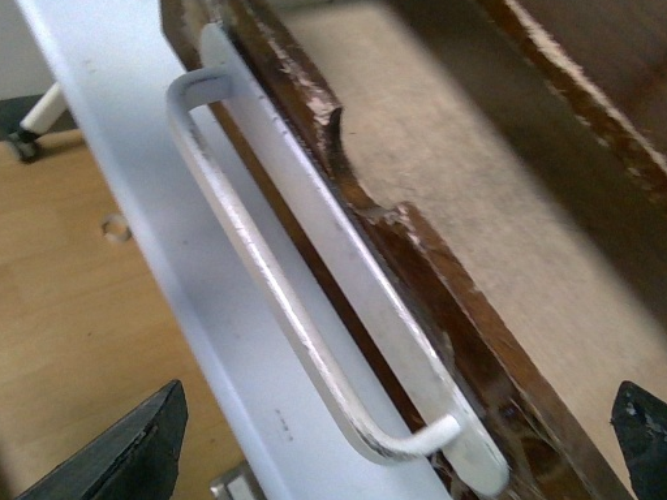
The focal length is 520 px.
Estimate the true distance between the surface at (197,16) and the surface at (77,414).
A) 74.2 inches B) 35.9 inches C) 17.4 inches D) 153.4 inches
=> B)
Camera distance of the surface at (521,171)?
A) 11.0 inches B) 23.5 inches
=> A)
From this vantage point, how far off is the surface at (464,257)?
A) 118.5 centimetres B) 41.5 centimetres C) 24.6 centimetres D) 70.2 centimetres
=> C)
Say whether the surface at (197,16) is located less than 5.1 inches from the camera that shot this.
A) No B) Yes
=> A)
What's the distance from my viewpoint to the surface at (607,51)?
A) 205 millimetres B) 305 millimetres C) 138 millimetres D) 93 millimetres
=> A)
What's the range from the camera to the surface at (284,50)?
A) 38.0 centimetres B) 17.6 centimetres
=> B)
